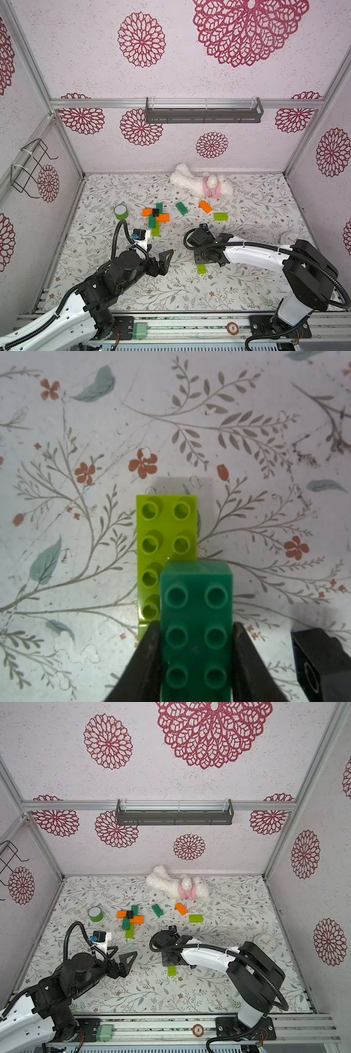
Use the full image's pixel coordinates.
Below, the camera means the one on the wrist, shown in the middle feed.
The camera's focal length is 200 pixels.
> To line the hand up with the dark green brick @ <196, 603>, how far left or right, and how far up or down? Use a full sentence.
In its own frame, the gripper should go toward the dark green brick @ <196, 603> by 1 mm to the left and 23 mm up.
> The lime green brick @ <165, 527> within 100 mm of the fingers' ends? True or false?
true
